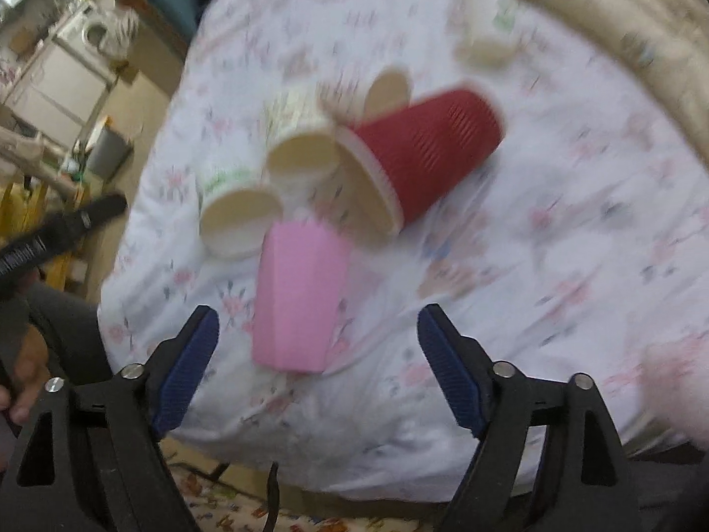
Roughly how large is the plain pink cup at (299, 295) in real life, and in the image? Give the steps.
True size ≈ 10.0 cm
Opposite edges: (286, 370), (313, 220)
Size in pixels = √((313 − 286)² + (370 − 220)²) = 152 px
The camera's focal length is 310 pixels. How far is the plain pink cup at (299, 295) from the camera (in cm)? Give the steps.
Depth = focal length × true size / size in pixels = 310 × 10.0 / 152 = 20.4 cm
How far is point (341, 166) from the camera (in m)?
0.273
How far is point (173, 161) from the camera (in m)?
0.355
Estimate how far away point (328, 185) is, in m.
0.282
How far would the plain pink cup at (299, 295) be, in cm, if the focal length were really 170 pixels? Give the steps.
Depth = focal length × true size / size in pixels = 170 × 10.0 / 152 = 11.2 cm
